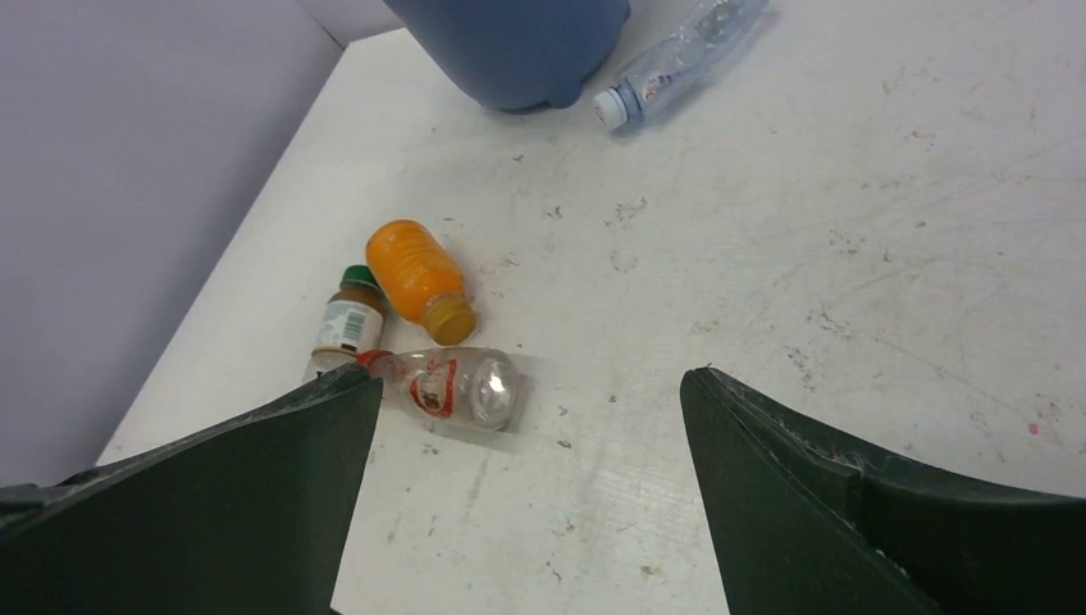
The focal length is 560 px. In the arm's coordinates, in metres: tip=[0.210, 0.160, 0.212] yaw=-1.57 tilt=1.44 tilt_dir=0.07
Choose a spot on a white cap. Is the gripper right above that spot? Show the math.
White cap: at (608, 105)
Where the gripper would land: (713, 516)
Gap right in the image: about -0.025 m
Gap up in the image: about 0.325 m
Image right, in the arm's axes = (cos(yaw), sin(yaw)) = (cos(-1.57), sin(-1.57)) = (0.001, -1.000)
Image up, in the arm's axes = (-sin(yaw), cos(yaw)) = (1.000, 0.001)
Move = gap right * image right + gap up * image up = -0.025 * (0.001, -1.000) + 0.325 * (1.000, 0.001) = (0.325, 0.025) m
New position = tip + move = (0.210, 0.160) + (0.325, 0.025) = (0.535, 0.185) m
Length of the move = sqrt(0.325^2 + 0.025^2) = 0.326 m
Lined up (within 0.02 m)? 0.326 >= 0.02, so no
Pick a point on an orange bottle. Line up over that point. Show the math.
Orange bottle: at (413, 265)
Where the gripper would land: (713, 516)
Gap right in the image: about -0.198 m
Gap up in the image: about 0.205 m
Image right, in the arm's axes = (cos(yaw), sin(yaw)) = (cos(-1.57), sin(-1.57)) = (0.001, -1.000)
Image up, in the arm's axes = (-sin(yaw), cos(yaw)) = (1.000, 0.001)
Move = gap right * image right + gap up * image up = -0.198 * (0.001, -1.000) + 0.205 * (1.000, 0.001) = (0.205, 0.198) m
New position = tip + move = (0.210, 0.160) + (0.205, 0.198) = (0.415, 0.358) m
Length of the move = sqrt(0.205^2 + 0.198^2) = 0.285 m
Lined up before the move (within 0.02 m)? 0.285 >= 0.02, so no
